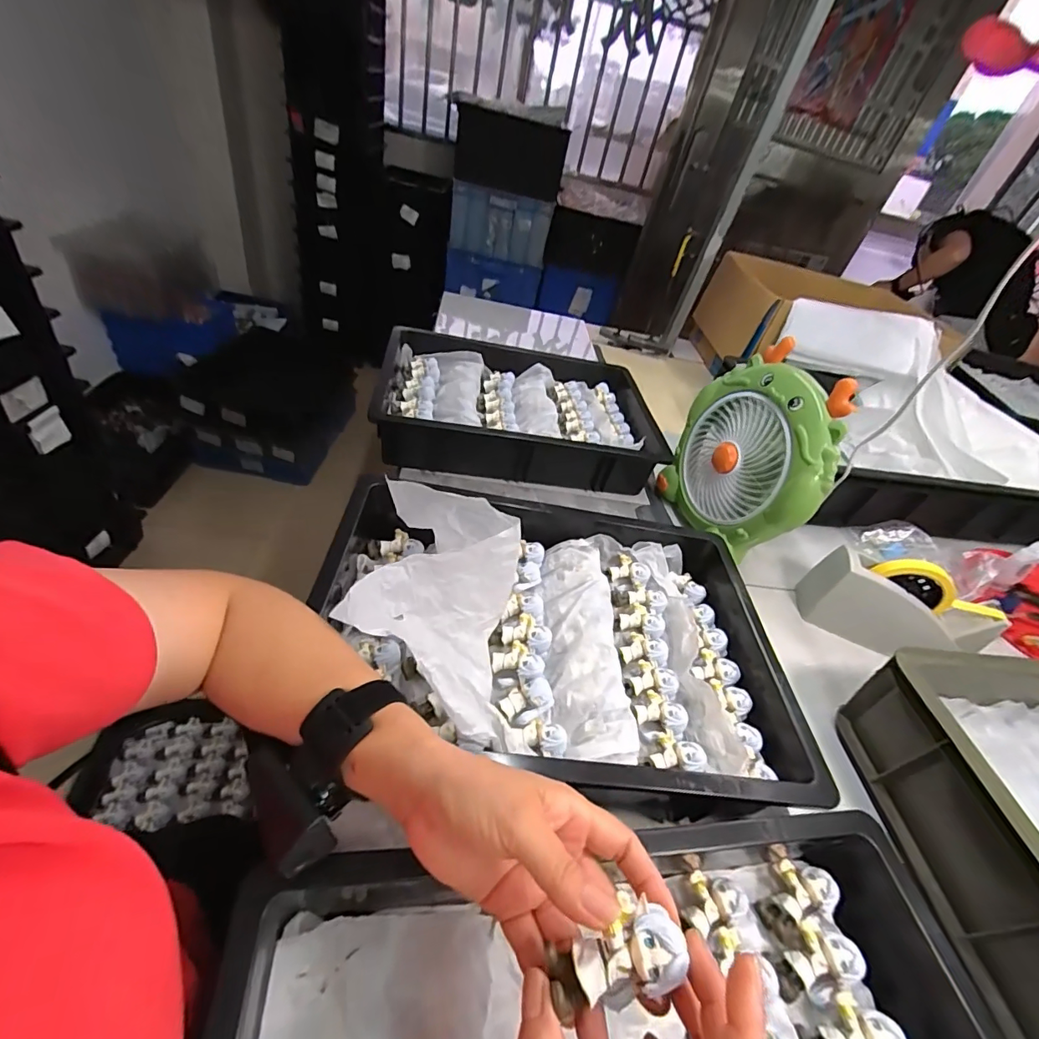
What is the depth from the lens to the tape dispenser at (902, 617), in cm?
60.1
